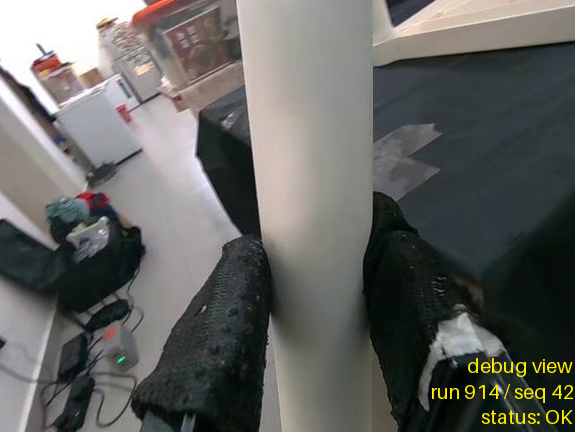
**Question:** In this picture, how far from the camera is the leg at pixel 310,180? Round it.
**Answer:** 7cm

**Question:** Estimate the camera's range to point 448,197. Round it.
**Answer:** 29cm

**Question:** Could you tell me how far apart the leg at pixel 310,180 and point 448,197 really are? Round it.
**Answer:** 25cm

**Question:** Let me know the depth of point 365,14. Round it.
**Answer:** 7cm

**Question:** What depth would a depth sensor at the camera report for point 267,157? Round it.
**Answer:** 8cm

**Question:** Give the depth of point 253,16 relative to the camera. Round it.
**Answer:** 7cm

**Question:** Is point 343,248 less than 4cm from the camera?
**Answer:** No

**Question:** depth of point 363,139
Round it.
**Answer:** 8cm

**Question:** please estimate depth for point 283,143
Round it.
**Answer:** 7cm

